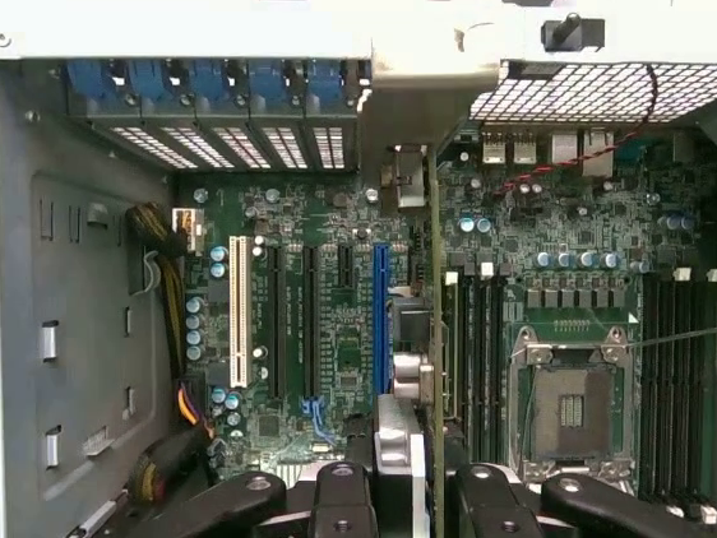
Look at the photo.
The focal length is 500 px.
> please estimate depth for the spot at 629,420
298 mm.
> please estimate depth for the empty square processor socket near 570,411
298 mm.
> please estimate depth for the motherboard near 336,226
299 mm.
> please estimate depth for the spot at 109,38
148 mm.
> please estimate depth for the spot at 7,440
154 mm.
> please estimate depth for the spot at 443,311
293 mm.
